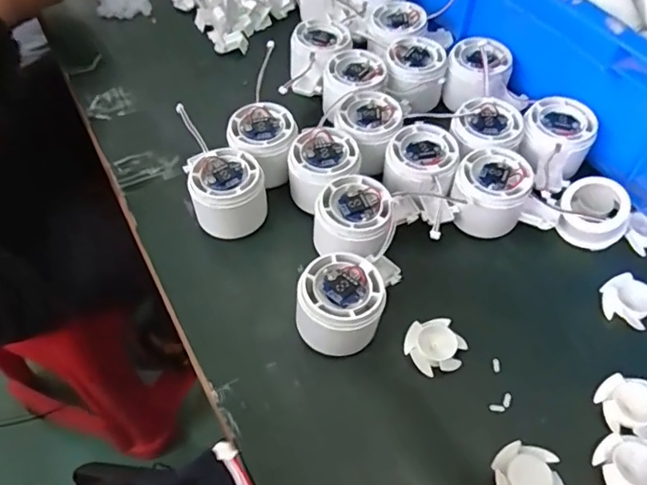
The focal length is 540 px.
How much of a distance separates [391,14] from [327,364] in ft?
1.21

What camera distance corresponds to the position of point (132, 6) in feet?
2.11

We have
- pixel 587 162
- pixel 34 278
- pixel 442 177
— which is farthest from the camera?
pixel 34 278

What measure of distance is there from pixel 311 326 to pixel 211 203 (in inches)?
4.72

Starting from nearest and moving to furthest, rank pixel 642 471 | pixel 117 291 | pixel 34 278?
pixel 642 471 → pixel 34 278 → pixel 117 291

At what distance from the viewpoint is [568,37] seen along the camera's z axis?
446 mm

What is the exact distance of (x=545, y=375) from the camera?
0.38 meters

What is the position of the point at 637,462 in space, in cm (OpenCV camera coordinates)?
(19.7, 13.8, 33.4)

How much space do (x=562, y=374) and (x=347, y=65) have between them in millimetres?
320

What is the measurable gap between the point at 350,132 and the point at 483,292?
0.17 m

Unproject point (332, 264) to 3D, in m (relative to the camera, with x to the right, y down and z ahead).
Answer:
(0.006, 0.015, 0.369)

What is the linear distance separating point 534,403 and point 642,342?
9.8 centimetres

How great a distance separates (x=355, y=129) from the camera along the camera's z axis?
45.3 cm

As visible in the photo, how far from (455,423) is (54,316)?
1.691ft

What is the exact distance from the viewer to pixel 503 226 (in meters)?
0.43

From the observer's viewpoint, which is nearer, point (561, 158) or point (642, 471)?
point (642, 471)

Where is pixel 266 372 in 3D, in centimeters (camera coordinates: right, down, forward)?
(-4.0, 9.2, 37.4)

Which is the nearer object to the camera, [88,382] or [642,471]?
[642,471]

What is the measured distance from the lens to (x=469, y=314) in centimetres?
40.0

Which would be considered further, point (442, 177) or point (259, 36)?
point (259, 36)

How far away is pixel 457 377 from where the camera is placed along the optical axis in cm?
37.5

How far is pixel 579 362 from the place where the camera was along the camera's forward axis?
0.38 metres

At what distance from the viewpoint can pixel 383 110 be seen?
1.536 feet
